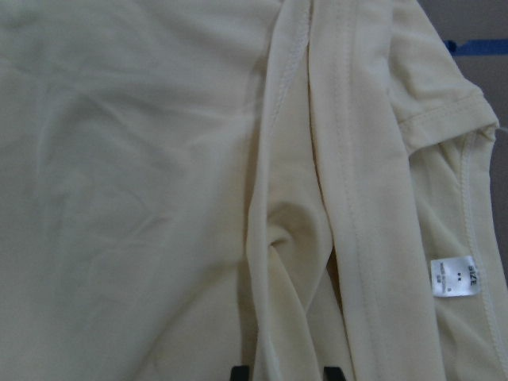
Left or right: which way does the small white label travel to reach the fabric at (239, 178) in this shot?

Left

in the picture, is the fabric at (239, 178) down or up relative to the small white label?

Up

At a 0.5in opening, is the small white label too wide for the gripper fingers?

Yes

